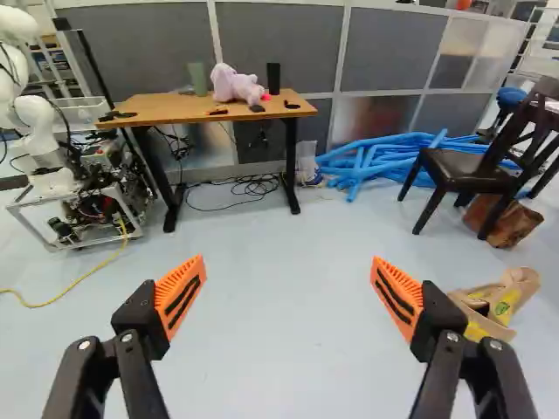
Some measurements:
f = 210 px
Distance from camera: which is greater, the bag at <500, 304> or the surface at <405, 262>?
The more distant is the surface at <405, 262>.
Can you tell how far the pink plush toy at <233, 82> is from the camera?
Maybe 109.6 cm.
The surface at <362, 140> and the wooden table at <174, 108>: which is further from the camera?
The farther one is the surface at <362, 140>.
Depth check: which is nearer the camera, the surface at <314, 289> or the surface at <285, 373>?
The surface at <285, 373> is in front.
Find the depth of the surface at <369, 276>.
Around 115.8 cm.
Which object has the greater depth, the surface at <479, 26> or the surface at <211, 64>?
The surface at <479, 26>, by depth.
